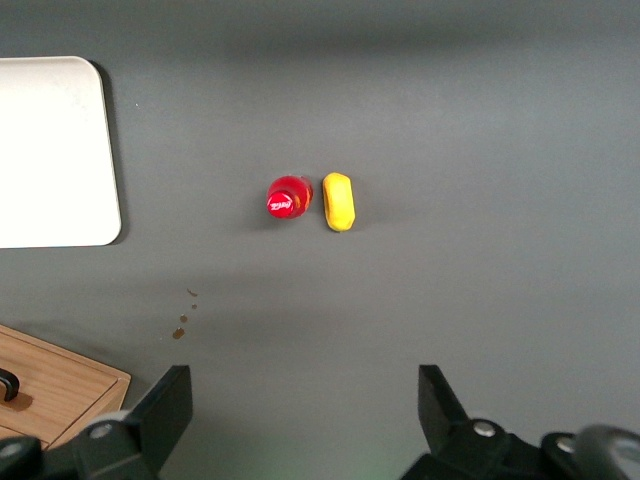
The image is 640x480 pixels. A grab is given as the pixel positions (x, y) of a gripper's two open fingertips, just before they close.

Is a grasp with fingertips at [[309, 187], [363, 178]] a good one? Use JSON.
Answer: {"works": true}

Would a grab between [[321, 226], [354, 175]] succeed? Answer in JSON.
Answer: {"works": true}

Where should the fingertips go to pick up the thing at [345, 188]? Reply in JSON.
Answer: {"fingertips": [[318, 203], [359, 199]]}

